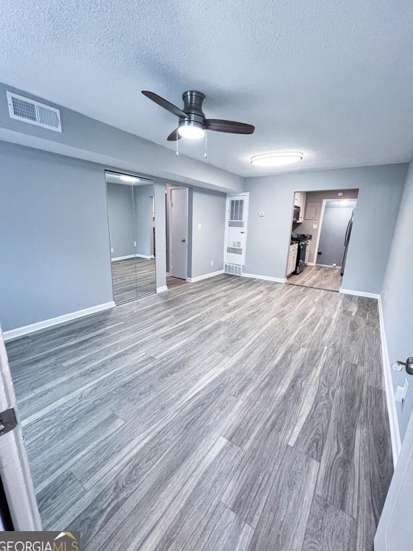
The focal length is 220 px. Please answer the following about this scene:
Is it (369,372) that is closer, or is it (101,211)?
(369,372)

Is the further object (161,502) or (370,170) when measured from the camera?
(370,170)

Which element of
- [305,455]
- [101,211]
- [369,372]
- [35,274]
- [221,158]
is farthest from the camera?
[221,158]

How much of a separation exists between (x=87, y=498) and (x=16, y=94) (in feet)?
10.4

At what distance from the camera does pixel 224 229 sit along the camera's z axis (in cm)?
615

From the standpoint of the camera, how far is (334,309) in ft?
12.8

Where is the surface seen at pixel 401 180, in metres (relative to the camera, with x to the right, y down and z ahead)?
(3.50, -1.69, 3.94)

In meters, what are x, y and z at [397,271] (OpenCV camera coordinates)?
(2.43, -0.05, 2.80)

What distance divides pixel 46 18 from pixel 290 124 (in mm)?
2315

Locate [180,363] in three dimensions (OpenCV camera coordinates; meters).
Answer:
(-0.27, 0.93, 2.33)

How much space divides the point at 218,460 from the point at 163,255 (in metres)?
3.66

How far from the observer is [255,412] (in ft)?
5.76

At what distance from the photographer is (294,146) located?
3286 mm

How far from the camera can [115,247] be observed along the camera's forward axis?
369 cm

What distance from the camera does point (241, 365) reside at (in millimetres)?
2335

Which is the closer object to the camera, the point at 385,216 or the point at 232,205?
the point at 385,216

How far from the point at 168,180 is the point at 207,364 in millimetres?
3567

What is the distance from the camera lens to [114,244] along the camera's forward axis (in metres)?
3.67

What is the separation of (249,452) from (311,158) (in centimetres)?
426

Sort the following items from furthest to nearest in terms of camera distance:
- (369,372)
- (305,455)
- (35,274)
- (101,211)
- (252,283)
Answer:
(252,283) > (101,211) > (35,274) > (369,372) > (305,455)

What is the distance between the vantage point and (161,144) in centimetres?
340

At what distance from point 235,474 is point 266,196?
5345 millimetres

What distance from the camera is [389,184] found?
13.3ft
